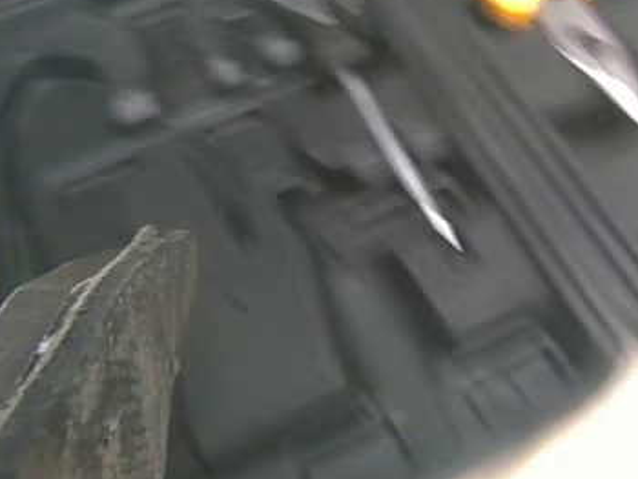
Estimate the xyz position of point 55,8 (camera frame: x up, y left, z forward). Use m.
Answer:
(0.087, 0.099, 0.274)

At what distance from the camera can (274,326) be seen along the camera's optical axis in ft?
0.638

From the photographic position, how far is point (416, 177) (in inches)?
8.26

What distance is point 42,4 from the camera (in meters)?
0.275

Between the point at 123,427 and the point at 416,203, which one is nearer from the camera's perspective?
the point at 123,427

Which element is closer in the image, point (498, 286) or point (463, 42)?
point (498, 286)

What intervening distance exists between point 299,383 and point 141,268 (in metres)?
0.112

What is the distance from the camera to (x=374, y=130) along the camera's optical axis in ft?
0.724

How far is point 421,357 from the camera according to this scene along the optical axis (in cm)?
18.5

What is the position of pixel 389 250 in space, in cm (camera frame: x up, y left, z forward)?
(-0.3, -2.0, 20.0)

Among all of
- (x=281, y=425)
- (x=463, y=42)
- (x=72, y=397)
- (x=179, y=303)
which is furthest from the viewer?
(x=463, y=42)

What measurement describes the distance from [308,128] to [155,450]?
0.154 m

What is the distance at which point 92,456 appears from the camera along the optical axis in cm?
6.9

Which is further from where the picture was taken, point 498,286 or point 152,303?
point 498,286

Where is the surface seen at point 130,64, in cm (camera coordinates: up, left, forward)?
(6.2, 6.6, 25.4)

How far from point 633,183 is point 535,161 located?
29mm

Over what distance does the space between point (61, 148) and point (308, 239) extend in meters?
0.095

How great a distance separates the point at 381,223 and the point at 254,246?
37 millimetres

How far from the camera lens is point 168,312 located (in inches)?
3.60

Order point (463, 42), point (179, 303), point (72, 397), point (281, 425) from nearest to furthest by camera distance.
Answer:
point (72, 397), point (179, 303), point (281, 425), point (463, 42)

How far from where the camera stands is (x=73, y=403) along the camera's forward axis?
6.5 cm

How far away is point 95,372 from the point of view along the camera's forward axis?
0.226ft

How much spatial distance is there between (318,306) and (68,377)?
13.3 centimetres
